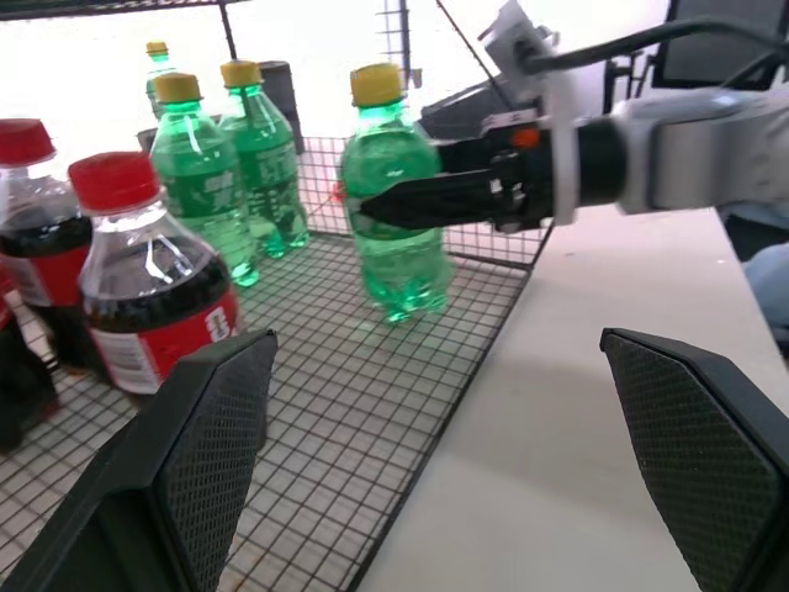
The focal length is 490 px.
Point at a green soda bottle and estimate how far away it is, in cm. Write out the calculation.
Pixel: (261, 135)
Opposite edges: (235, 61), (291, 248)
Size in pixels = √((291 - 235)² + (248 - 61)²) = 195 px
Real size ≈ 15.7 cm
Depth = focal length · real size / size in pixels = 490 · 15.7 / 195 = 39.5 cm
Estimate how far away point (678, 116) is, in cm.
23.9
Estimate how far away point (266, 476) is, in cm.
24.5
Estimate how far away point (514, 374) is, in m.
0.292
